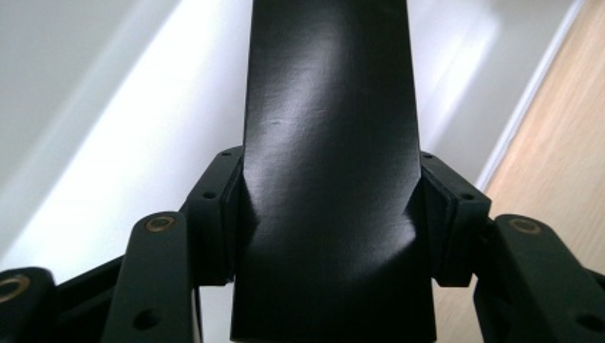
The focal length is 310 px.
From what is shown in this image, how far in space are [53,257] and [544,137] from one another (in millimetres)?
250

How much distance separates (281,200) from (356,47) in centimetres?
5.9

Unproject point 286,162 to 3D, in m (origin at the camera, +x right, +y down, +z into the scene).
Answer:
(-0.005, -0.003, 0.095)

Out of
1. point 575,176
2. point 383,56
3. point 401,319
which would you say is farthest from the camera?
point 575,176

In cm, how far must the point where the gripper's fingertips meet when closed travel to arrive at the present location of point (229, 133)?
7.2

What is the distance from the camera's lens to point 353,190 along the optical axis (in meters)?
0.092

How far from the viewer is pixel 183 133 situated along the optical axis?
16.3 centimetres

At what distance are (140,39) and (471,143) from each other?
183mm

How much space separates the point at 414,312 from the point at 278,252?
4.0 centimetres

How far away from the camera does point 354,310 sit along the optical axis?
8.3 centimetres

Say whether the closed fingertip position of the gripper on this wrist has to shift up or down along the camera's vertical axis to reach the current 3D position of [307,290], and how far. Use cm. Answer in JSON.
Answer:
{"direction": "down", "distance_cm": 2.5}

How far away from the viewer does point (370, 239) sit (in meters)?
0.088

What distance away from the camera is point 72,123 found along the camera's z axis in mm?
168

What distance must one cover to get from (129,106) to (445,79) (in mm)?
168

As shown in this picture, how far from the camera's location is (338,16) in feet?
0.369

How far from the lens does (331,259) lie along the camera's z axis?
8.7cm

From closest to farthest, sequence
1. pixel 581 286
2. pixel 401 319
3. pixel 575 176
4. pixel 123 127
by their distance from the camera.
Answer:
pixel 581 286
pixel 401 319
pixel 575 176
pixel 123 127

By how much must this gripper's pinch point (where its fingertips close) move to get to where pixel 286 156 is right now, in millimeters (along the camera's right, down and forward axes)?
(-15, -12, -18)

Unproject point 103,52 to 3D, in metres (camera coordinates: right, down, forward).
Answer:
(-0.111, -0.066, 0.170)

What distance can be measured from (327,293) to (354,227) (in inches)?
0.77

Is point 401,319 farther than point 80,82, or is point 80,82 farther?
point 80,82

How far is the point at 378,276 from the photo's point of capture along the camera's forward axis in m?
0.085

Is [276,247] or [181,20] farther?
[181,20]

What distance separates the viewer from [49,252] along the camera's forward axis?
0.157 metres

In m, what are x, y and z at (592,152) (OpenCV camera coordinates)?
(0.136, -0.009, 0.144)

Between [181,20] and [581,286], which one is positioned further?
[181,20]

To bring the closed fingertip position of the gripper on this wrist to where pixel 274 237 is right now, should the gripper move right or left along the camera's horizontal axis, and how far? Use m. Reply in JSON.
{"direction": "left", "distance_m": 0.018}
